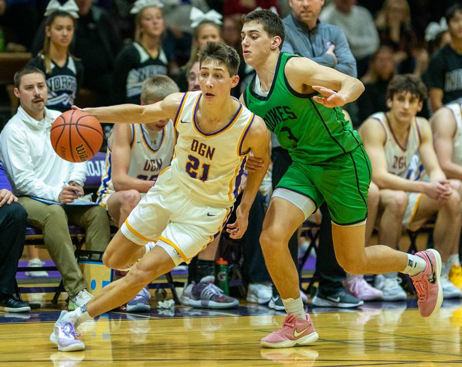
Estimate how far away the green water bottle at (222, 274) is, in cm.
1376.6
